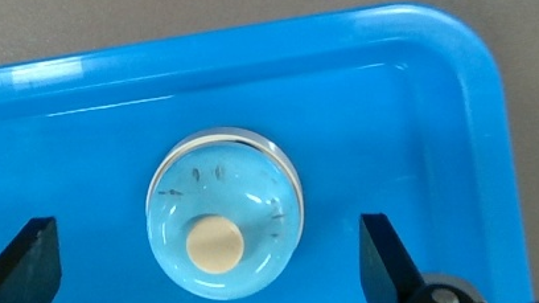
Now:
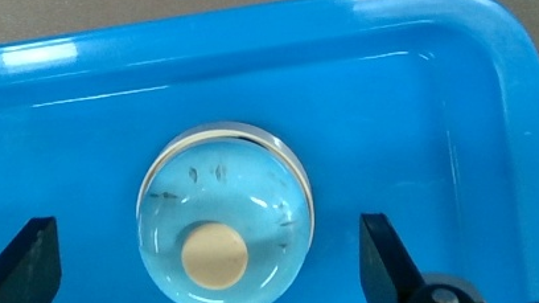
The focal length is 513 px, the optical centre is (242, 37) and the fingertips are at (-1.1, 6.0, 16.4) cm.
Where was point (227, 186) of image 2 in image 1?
[225, 184]
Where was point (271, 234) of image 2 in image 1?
[264, 226]
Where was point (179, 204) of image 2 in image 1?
[183, 200]
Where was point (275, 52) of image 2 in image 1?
[268, 65]
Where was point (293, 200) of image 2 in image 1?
[284, 196]
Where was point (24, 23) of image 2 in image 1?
[44, 40]
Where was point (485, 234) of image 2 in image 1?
[455, 224]
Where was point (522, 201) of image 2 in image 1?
[483, 195]
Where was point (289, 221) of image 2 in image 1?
[280, 214]
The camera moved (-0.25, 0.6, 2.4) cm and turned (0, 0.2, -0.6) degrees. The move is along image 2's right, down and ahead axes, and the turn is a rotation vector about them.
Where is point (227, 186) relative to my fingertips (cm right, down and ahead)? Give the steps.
Match in image 1: (225, 184)
Lens distortion: small
Without the rotation = (225, 184) rotated by (0, -0.2, 0.6) degrees = (222, 184)
Disparity in x = 222 - 227 = -5 px, too small to triangulate
Depth by eye ≈ 16.4 cm
Right of the camera = (x - centre x) × depth / focal length = (227 - 242) × 16.4 / 513 = -0.5 cm
Down from the camera = (y - centre y) × depth / focal length = (186 - 37) × 16.4 / 513 = 4.8 cm
From the fingertips = (right, down, depth) - fingertips = (-0.5, 4.8, 16.4) - (-1.1, 6.0, 16.4) = (0.6, -1.2, 0.0) cm
Is that point where the fingertips would close? maybe
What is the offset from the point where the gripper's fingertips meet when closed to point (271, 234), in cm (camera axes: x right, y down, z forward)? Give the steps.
Match in image 1: (264, 226)
Lens distortion: small
Without the rotation = (264, 226) rotated by (0, -0.2, 0.6) degrees = (260, 226)
Disparity in x = 260 - 271 = -11 px
Pixels from centre = 260 - 242 = 18 px
Depth = (focal length × move right - pixels from centre × move ahead) / disparity = (513 × (-0.25) - 18 × 2.4) / (-11) = (-128.25 - 43.2) / (-11) = -171.45 / (-11) = 15.6 cm
Right of the camera = (x - centre x) × depth / focal length = (271 - 242) × 15.6 / 513 = 0.9 cm
Down from the camera = (y - centre y) × depth / focal length = (234 - 37) × 15.6 / 513 = 6.0 cm
From the fingertips = (right, down, depth) - fingertips = (0.9, 6.0, 15.6) - (-1.1, 6.0, 16.4) = (2.0, 0.0, -0.8) cm
Is that point where the fingertips would close? yes
